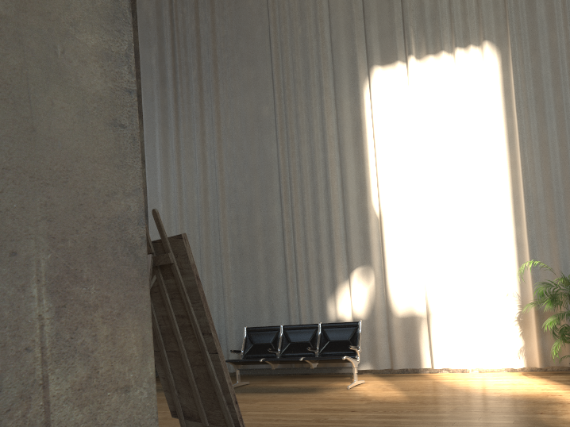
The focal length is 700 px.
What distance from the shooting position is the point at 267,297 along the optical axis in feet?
35.5

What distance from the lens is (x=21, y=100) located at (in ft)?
7.90

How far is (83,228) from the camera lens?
8.47 ft

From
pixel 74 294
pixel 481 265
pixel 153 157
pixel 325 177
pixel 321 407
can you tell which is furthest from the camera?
pixel 153 157

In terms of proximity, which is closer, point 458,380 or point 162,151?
point 458,380

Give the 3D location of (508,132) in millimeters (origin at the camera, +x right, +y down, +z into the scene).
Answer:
(2960, -1058, 9353)

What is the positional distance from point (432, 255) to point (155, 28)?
6141 millimetres

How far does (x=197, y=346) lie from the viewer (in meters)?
3.27

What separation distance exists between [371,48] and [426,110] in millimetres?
1248

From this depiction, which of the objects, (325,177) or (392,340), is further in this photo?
(325,177)

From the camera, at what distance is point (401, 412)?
22.2ft

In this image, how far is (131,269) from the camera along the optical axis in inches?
110

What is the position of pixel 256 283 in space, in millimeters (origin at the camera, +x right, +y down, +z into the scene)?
(-454, 1105, 10888)

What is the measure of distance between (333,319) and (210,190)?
3007mm

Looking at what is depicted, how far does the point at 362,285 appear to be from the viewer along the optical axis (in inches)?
397

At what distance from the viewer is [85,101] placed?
2.69 meters

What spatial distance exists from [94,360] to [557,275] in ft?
25.0

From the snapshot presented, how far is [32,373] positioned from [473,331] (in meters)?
7.93

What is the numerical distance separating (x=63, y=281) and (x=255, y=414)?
5178 millimetres

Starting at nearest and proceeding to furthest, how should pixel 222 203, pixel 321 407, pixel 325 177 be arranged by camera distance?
pixel 321 407 < pixel 325 177 < pixel 222 203

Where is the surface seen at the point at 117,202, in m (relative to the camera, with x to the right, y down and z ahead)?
(-0.66, -0.04, 2.77)

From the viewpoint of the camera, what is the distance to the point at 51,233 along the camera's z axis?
2.44 m
